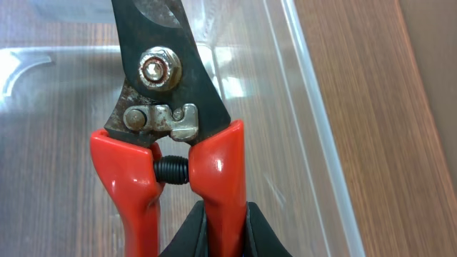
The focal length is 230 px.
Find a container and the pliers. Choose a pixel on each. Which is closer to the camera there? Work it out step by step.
Container: at (62, 73), depth ≈ 17.0 cm
Pliers: at (170, 104), depth ≈ 7.0 cm
Comparison: 7.0 < 17.0
Closer: pliers
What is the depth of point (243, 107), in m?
0.211
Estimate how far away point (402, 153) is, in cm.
25.8
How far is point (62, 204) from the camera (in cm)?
15.2
